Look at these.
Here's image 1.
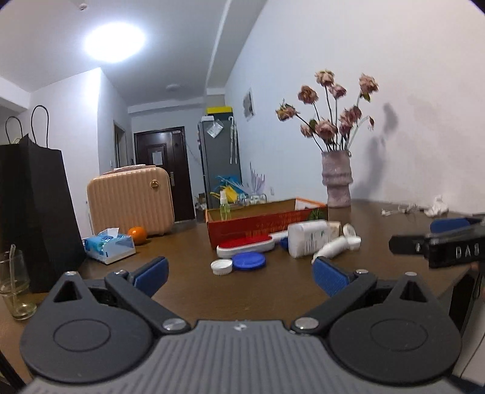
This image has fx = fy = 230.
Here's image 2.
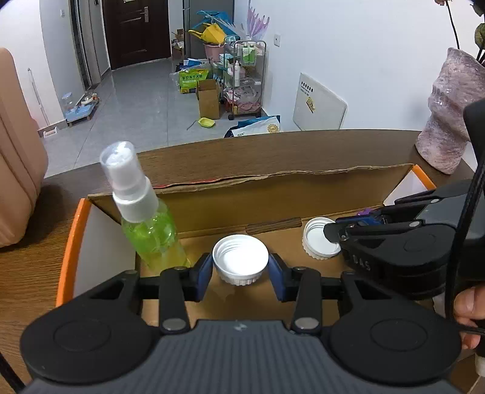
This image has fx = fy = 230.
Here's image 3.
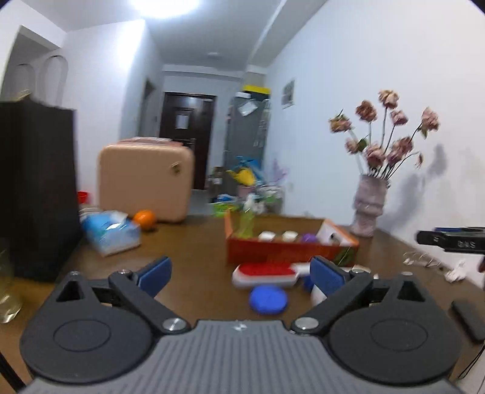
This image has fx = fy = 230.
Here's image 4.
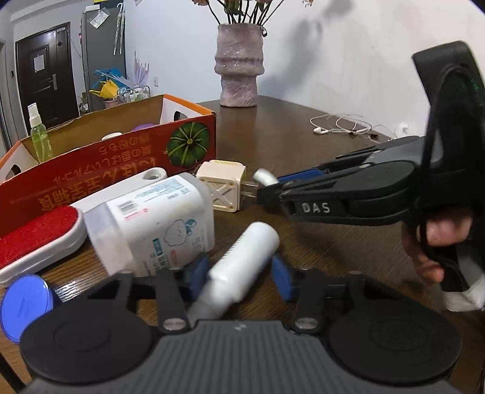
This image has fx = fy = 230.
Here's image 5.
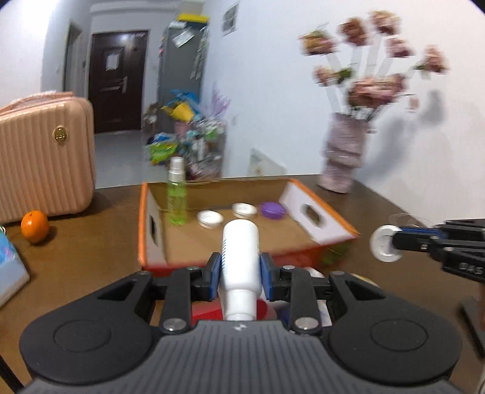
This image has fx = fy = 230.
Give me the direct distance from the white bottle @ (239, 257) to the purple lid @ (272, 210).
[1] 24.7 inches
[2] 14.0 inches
2
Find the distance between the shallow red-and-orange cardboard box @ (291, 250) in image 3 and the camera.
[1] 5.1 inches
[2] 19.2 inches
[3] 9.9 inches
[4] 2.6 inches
2
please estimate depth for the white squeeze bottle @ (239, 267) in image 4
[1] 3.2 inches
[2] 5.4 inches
2
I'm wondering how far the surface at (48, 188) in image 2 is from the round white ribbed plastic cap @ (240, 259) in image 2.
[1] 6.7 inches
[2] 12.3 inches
2
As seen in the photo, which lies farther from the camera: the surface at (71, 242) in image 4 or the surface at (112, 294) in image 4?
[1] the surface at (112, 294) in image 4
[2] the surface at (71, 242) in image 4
2
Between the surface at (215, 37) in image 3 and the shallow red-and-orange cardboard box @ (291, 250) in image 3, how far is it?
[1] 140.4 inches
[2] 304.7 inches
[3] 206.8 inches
1
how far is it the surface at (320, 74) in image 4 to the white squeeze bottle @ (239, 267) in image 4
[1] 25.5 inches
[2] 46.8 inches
1
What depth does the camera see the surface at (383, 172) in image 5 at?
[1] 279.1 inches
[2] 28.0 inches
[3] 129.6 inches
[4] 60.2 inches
2
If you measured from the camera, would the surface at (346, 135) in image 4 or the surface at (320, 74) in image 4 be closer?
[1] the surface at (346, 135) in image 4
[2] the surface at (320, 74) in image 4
1
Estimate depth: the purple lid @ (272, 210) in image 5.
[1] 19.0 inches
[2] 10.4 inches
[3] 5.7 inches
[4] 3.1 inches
1
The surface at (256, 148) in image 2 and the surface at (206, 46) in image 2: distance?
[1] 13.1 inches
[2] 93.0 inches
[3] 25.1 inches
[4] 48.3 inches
2
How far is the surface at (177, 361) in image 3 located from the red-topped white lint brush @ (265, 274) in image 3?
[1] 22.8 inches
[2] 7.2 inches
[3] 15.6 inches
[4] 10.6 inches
3
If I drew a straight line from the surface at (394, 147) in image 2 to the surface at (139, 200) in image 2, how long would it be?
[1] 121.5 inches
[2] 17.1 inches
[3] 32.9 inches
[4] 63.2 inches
2
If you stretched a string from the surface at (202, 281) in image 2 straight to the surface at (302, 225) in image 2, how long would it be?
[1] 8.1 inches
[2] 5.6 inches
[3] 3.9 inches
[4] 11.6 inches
2
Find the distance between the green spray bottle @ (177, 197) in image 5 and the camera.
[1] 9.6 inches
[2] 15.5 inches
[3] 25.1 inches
2
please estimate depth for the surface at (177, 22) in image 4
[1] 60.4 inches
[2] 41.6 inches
2
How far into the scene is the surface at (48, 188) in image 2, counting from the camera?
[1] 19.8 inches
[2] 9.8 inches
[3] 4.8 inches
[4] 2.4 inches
2
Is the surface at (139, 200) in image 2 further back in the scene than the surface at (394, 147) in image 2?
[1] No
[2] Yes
1
